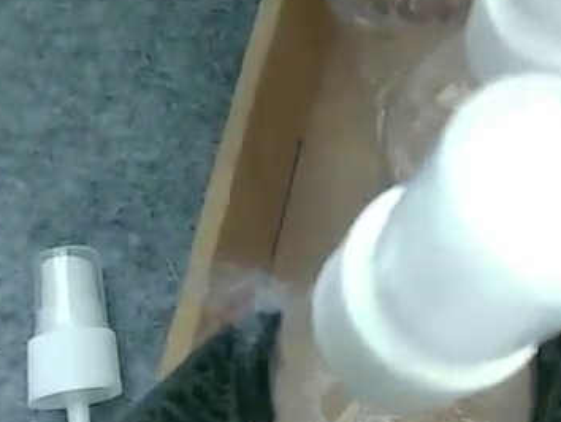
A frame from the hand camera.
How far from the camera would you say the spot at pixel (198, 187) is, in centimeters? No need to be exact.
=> Somewhere near 22 cm.
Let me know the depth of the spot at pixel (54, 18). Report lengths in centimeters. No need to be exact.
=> Roughly 25 cm from the viewpoint.
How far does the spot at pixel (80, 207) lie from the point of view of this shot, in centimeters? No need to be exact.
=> I'd say 23 cm.
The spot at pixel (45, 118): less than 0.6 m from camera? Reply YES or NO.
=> YES
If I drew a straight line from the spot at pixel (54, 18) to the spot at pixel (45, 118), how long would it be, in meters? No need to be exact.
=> Just about 0.04 m.
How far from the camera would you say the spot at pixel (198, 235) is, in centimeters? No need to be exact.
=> I'd estimate 17 cm.
